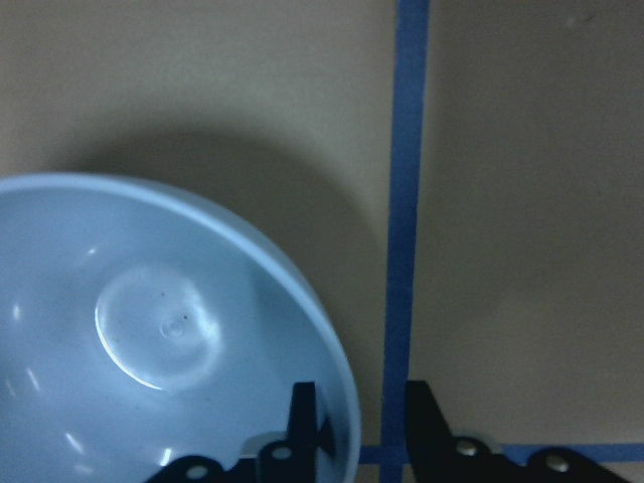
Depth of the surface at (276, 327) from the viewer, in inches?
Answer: 6.8 in.
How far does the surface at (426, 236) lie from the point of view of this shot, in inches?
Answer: 6.5 in.
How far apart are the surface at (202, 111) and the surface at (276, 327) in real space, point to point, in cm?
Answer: 7.9 cm.
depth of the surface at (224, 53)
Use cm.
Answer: 15.0 cm.
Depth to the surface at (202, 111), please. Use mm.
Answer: 156 mm.
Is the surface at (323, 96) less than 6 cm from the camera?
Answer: No.
